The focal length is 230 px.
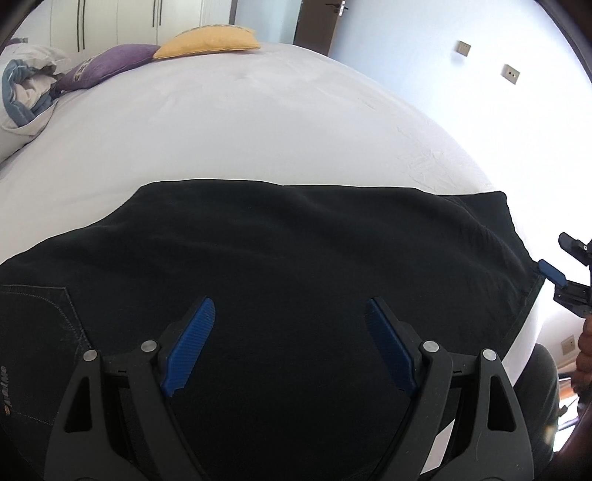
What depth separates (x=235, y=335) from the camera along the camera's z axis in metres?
0.132

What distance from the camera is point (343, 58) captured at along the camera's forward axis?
1755 millimetres

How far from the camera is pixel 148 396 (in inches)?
1.78

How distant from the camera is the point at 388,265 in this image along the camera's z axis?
0.179m

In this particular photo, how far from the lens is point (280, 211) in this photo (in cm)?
18.4

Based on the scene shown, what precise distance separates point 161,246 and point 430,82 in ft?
5.945

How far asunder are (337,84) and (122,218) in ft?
1.657

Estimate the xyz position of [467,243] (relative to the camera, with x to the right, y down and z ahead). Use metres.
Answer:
(0.199, 0.002, 0.202)

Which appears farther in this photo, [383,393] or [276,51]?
[276,51]

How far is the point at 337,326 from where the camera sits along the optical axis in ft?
0.474

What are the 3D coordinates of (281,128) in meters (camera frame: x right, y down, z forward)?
(-0.012, -0.136, 0.251)

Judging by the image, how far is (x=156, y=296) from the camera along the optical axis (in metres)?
0.133

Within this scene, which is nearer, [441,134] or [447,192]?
[447,192]

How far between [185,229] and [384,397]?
186 millimetres

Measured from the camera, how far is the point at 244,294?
0.147m

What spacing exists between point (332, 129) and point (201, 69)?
43.5cm

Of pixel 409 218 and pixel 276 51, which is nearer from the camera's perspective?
pixel 409 218

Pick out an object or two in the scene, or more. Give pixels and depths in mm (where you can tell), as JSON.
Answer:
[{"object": "white bed", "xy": [241, 122], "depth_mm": 251}, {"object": "yellow cushion", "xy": [209, 43]}, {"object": "white-and-blue pillow", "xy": [26, 93]}, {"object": "purple cushion", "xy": [111, 65]}]
